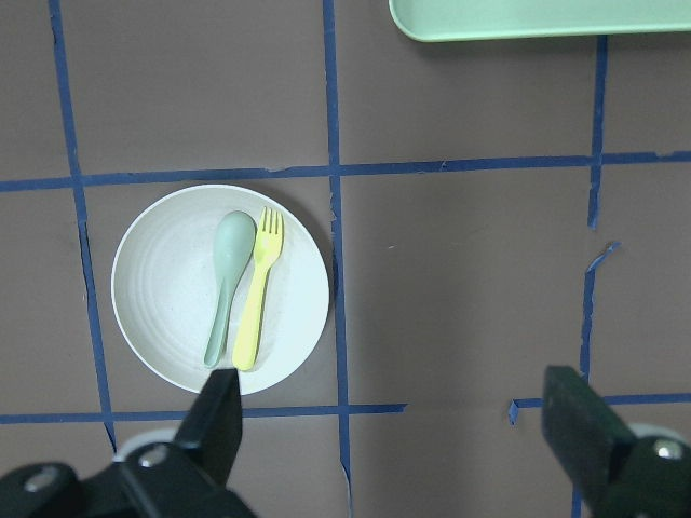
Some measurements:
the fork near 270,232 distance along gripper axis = 0.307 m.
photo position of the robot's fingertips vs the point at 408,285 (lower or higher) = Lower.
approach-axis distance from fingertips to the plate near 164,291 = 0.315 m.
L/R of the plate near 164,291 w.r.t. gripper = Left.
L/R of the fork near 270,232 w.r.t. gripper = Left.
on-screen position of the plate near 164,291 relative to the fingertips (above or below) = Above.
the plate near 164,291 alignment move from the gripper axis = Left by 0.201 m, down by 0.061 m.
